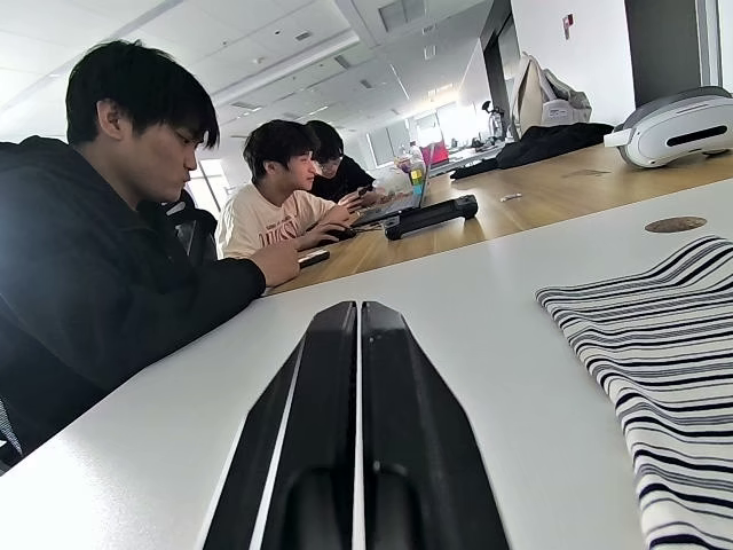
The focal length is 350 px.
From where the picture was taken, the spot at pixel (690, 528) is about 4.4 inches away.
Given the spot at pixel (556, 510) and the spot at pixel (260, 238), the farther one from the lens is the spot at pixel (260, 238).
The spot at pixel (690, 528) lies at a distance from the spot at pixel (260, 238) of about 40.4 inches.
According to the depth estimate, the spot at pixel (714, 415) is 6.2 inches from the camera.
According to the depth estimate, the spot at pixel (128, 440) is 12.7 inches from the camera.
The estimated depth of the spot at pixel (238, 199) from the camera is 40.0 inches.
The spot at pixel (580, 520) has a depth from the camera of 5.6 inches.
